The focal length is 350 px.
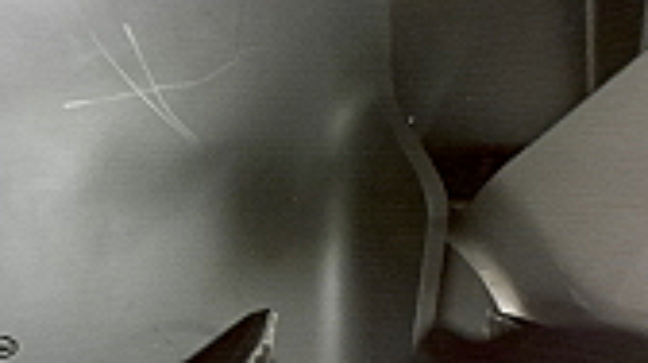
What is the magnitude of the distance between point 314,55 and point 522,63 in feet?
0.513

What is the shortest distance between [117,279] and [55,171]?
0.050m

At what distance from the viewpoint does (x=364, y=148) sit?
0.159 metres

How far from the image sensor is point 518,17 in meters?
0.223

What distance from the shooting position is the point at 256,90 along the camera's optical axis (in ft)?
0.494

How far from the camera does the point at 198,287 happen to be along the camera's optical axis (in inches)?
6.22

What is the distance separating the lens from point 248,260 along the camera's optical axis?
0.163 meters

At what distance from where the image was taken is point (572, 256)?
0.111m

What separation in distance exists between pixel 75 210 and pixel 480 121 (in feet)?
0.736

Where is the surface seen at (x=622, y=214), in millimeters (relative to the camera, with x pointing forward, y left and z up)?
(99, -88, -7)

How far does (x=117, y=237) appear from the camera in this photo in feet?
0.473

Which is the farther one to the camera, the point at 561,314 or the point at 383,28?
the point at 383,28

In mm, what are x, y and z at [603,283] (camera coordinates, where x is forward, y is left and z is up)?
(104, -86, -28)

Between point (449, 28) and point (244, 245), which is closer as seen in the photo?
point (244, 245)

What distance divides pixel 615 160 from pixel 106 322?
7.71 inches

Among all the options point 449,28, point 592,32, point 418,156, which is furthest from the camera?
point 592,32

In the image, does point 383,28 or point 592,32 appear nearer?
point 383,28

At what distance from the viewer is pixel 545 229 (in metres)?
0.117

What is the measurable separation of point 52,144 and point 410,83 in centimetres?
17.7

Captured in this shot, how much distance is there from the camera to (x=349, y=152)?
16.2 cm

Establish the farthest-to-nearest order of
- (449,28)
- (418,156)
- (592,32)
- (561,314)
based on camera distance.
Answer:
(592,32) → (449,28) → (418,156) → (561,314)

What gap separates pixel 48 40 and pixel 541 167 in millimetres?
180

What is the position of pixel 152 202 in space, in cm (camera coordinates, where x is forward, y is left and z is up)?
(14.6, 7.0, -0.5)
